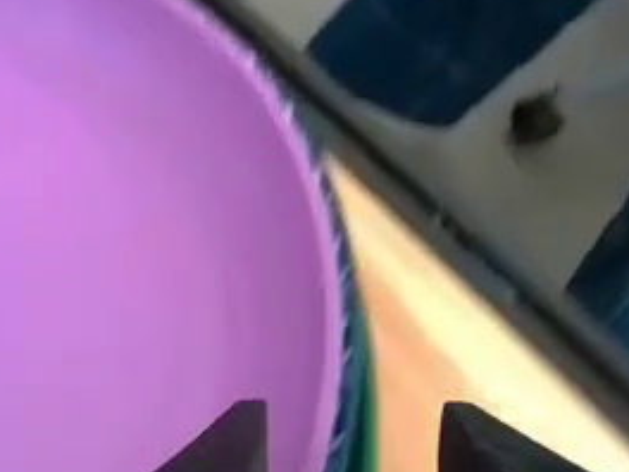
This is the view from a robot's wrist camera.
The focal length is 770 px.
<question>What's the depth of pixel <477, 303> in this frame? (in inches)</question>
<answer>It's about 8.4 in away.</answer>
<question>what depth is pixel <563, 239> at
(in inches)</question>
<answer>I'd estimate 36.3 in.</answer>
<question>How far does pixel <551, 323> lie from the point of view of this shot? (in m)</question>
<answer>Its depth is about 0.212 m.</answer>
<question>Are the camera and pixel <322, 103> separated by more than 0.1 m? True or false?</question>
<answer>True.</answer>
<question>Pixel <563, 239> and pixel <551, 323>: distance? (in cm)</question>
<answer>Straight line: 74.4 cm.</answer>
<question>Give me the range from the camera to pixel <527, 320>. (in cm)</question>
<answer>I'd estimate 21.2 cm.</answer>
